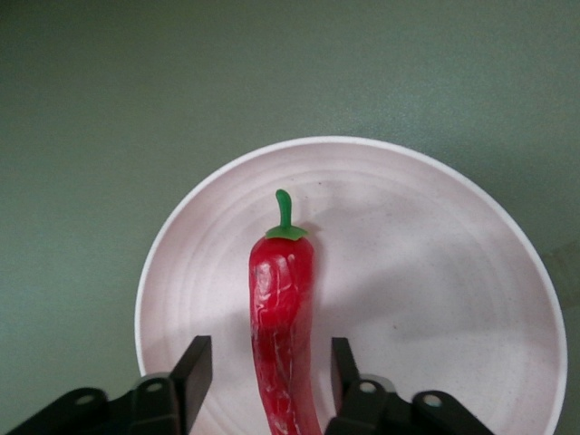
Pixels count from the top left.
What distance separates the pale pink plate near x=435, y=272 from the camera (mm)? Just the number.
166
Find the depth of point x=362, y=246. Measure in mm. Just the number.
173
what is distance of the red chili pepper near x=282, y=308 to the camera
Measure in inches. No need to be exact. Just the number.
6
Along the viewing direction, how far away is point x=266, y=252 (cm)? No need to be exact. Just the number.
15
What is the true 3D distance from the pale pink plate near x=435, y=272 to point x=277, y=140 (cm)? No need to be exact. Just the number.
10
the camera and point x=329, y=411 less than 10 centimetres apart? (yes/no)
No
